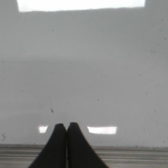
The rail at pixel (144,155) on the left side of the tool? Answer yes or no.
no
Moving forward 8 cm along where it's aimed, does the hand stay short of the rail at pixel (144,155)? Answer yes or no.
no
